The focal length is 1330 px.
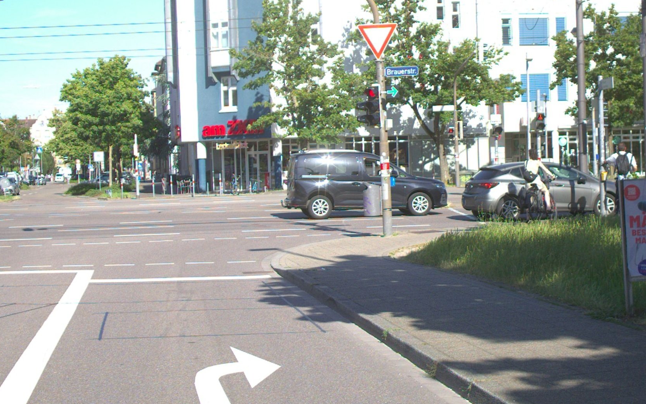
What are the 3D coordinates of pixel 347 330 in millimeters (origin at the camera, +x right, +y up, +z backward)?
(234, -1239, -12972)

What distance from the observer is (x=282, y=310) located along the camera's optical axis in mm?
15066

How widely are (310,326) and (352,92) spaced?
172 feet

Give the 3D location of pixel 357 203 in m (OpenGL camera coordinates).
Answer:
(0.92, -0.03, -36.14)

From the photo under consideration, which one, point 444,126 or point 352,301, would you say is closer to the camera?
point 352,301

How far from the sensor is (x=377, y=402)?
29.3 feet

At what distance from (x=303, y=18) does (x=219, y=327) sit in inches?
2152

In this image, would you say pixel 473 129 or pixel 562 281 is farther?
pixel 473 129

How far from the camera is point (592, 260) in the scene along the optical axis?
1471cm

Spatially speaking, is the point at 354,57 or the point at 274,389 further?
the point at 354,57

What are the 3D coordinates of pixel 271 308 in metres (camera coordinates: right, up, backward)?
(-0.58, -1.21, -15.25)

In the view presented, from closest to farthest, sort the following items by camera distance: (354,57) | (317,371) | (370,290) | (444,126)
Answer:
(317,371) → (370,290) → (354,57) → (444,126)

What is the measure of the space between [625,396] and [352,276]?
10.00m

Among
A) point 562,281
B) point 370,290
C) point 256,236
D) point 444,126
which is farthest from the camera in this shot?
point 444,126

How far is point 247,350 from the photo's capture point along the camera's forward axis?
11728 mm

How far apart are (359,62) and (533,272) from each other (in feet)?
203

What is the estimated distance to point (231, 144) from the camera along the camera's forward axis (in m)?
79.3

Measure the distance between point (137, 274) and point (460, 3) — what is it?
196 feet

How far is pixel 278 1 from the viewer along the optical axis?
66.7 metres

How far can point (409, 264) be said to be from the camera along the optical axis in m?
20.2

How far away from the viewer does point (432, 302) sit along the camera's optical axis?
553 inches

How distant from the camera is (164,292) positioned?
17.8m

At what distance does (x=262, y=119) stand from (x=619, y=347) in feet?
216
